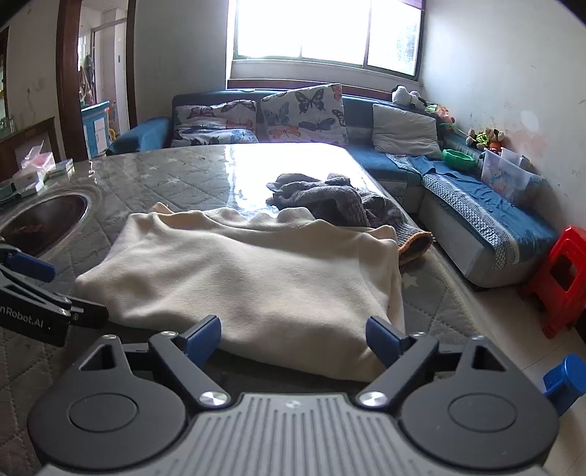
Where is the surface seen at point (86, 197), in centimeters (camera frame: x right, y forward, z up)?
(-36.5, 37.0, 9.9)

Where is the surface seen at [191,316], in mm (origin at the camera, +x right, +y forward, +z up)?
(-68, 170, -42)

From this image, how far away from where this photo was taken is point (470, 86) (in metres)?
1.718

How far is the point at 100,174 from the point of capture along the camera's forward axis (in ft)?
1.498

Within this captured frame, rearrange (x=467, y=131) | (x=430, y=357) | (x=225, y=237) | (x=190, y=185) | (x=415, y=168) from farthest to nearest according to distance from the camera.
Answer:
(x=467, y=131) > (x=415, y=168) > (x=190, y=185) > (x=225, y=237) > (x=430, y=357)

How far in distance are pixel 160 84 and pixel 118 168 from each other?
5.949 ft

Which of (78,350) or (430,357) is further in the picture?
(78,350)

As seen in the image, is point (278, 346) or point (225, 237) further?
point (225, 237)

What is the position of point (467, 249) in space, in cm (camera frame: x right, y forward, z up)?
(91.1, 121.3, 2.2)

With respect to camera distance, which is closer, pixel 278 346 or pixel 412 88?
pixel 278 346

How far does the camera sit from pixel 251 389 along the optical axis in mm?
156

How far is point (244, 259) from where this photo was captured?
0.725 ft

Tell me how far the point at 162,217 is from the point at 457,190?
156.6cm

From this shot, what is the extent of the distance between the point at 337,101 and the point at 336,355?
2.045m

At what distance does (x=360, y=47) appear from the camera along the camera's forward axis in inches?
89.56

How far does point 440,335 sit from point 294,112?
6.321ft

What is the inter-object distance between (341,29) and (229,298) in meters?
3.164

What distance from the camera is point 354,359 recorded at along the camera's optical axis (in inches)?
6.21

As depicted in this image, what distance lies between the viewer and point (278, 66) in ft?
7.340

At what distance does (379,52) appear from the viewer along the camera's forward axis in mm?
2315

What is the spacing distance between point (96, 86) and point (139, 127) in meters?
2.909

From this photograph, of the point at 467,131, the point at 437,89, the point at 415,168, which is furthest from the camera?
the point at 437,89

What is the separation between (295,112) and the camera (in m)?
1.781
